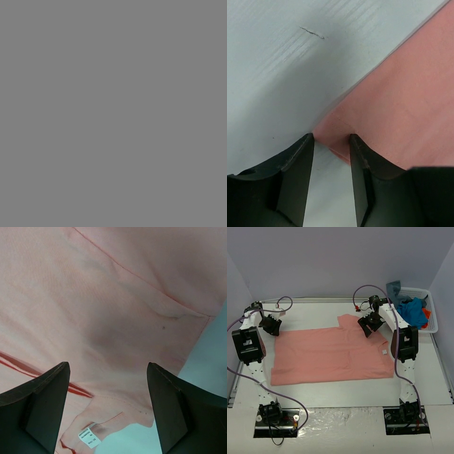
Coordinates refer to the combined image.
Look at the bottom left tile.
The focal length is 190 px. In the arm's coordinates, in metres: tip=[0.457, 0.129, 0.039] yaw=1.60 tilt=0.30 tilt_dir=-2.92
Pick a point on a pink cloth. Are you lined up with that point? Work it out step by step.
Pink cloth: pixel (113, 298)
Spot straight below the gripper: (110, 345)
Offset right in the image ≈ 0.004 m
Offset up in the image ≈ 0.046 m
Image right, in the arm's axes = (cos(yaw), sin(yaw)) = (cos(1.60), sin(1.60)) = (-0.029, 1.000)
Image up, in the arm's axes = (-sin(yaw), cos(yaw)) = (-1.000, -0.029)
Move = offset right × image right + offset up × image up = 0.004 × (-0.029, 1.000) + 0.046 × (-1.000, -0.029) = (-0.046, 0.003) m
New position = tip + move = (0.457, 0.129) + (-0.046, 0.003) = (0.411, 0.132) m
Distance to move = √((-0.046)² + 0.003²) = 0.046 m
Lined up (within 0.02 m)? 0.046 ≥ 0.02, so no
